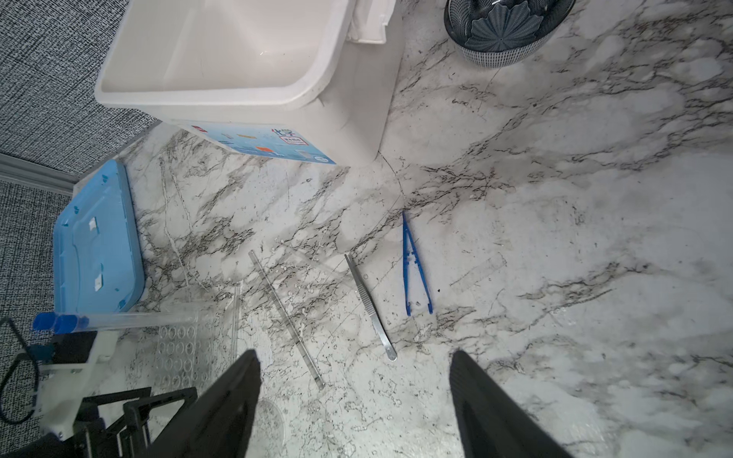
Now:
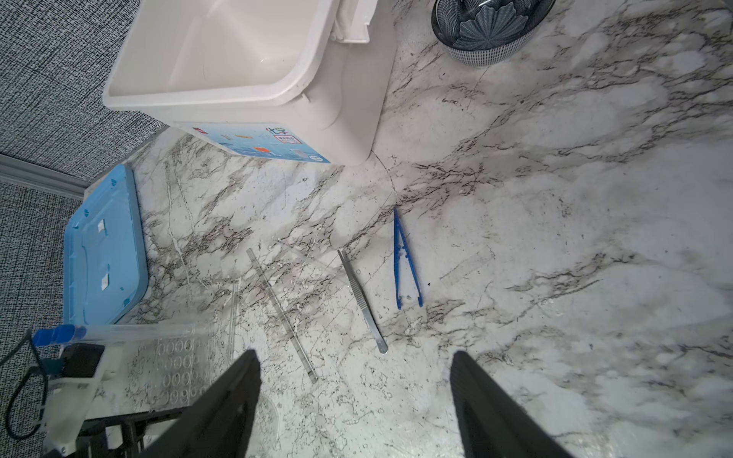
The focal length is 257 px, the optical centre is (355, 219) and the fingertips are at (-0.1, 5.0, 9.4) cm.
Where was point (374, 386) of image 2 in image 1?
[383, 393]
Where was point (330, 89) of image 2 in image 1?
[342, 91]
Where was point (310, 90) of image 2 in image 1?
[325, 94]
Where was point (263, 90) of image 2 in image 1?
[274, 93]
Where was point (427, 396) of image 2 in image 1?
[437, 404]
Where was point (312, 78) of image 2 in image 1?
[328, 82]
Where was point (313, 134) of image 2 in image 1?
[321, 136]
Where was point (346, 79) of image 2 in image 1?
[357, 80]
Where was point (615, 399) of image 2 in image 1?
[627, 408]
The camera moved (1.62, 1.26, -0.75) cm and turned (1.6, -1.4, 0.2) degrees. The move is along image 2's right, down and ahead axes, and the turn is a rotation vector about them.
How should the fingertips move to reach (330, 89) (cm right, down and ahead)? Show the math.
Same point in image 1: (342, 91)
Lens distortion: small
With the camera's turn undone = (342, 91) rotated by (-1.6, 1.4, -0.2) degrees = (348, 100)
Shift in x = 348 - 330 = 18 px
Pixels from centre = 348 - 355 = -7 px
Depth = (focal length * move right - pixels from centre * move ahead) / shift = (257 * 1.62 - (-7) * (-0.75)) / 18 = (416.34 - 5.25) / 18 = 411.09 / 18 = 22.8 cm
Right of the camera ~ -2.2 cm
Down from the camera ~ -10.8 cm
From the fingertips = (right, down, depth) - fingertips = (-2.2, -10.8, 22.8) - (-0.1, 5.0, 9.4) = (-2.1, -15.8, 13.4) cm
Is that point where the fingertips would close? no
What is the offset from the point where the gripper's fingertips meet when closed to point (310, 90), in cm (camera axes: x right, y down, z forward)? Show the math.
Same point in image 1: (325, 94)
Lens distortion: small
With the camera's turn undone = (325, 94) rotated by (-1.6, 1.4, -0.2) degrees = (331, 103)
Shift in x = 331 - 310 = 21 px
Pixels from centre = 331 - 355 = -24 px
Depth = (focal length * move right - pixels from centre * move ahead) / shift = (257 * 1.62 - (-24) * (-0.75)) / 21 = (416.34 - 18) / 21 = 398.34 / 21 = 19.0 cm
Right of the camera ~ -3.3 cm
Down from the camera ~ -8.9 cm
From the fingertips = (right, down, depth) - fingertips = (-3.3, -8.9, 19.0) - (-0.1, 5.0, 9.4) = (-3.2, -13.9, 9.6) cm
Is that point where the fingertips would close? no
